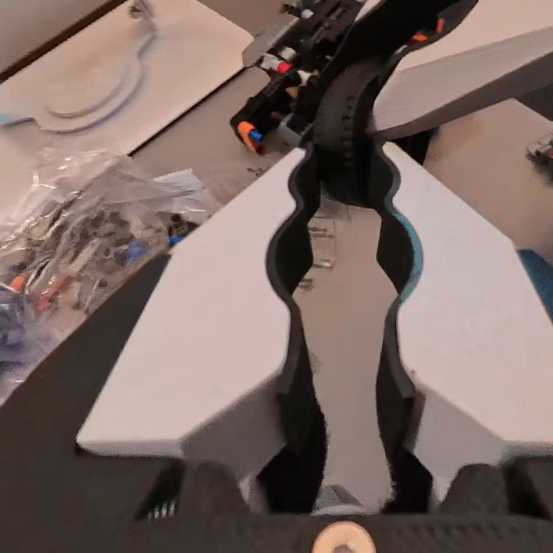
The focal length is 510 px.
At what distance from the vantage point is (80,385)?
0.254ft

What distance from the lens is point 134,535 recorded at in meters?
0.06

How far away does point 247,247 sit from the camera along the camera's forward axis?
97 mm

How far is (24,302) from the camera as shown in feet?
1.02

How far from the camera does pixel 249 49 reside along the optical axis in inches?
11.43

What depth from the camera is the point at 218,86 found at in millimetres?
351

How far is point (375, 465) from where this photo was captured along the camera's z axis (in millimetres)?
214
